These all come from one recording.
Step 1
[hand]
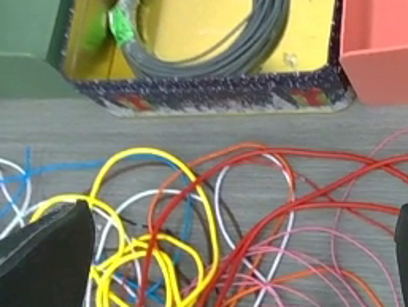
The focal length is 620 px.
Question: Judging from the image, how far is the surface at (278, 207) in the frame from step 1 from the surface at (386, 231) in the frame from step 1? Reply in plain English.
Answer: Going straight from the surface at (278, 207) in the frame from step 1 to the surface at (386, 231) in the frame from step 1 covers 0.063 meters.

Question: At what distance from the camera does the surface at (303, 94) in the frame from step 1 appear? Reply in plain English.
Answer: Along the camera's viewing axis, the surface at (303, 94) in the frame from step 1 is 0.339 meters out.

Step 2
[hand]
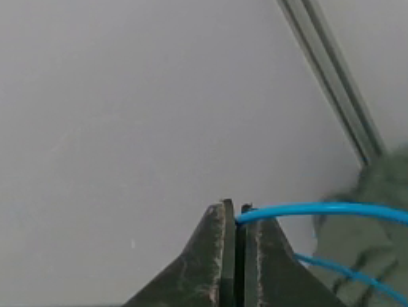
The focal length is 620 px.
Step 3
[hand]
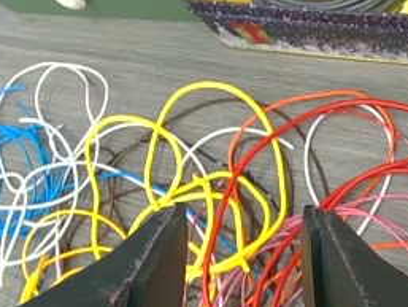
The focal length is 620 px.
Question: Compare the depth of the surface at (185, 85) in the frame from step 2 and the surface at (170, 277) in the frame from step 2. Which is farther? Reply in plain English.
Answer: In terms of distance to the camera, between the surface at (185, 85) in the frame from step 2 and the surface at (170, 277) in the frame from step 2 the larger belongs to the surface at (185, 85) in the frame from step 2.

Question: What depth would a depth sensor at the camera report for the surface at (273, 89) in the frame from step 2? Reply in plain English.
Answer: The camera is separated from the surface at (273, 89) in the frame from step 2 by 0.698 meters.

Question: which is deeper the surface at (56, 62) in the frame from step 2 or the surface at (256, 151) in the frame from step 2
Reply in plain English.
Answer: Of the two, the surface at (56, 62) in the frame from step 2 and the surface at (256, 151) in the frame from step 2, the farther is the surface at (256, 151) in the frame from step 2.

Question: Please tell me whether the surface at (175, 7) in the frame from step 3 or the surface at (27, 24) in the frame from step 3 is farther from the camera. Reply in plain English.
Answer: Of the two, the surface at (175, 7) in the frame from step 3 and the surface at (27, 24) in the frame from step 3, the farther is the surface at (27, 24) in the frame from step 3.

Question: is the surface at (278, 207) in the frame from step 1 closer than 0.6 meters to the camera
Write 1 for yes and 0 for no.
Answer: 1

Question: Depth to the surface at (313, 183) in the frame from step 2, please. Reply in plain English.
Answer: The surface at (313, 183) in the frame from step 2 is at a depth of 0.763 meters.

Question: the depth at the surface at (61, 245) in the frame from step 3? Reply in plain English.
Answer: The surface at (61, 245) in the frame from step 3 lies at roughly 0.390 meters from the camera.

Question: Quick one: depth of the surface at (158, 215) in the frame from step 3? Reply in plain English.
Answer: In camera coordinates, the surface at (158, 215) in the frame from step 3 has a depth of 0.136 meters.

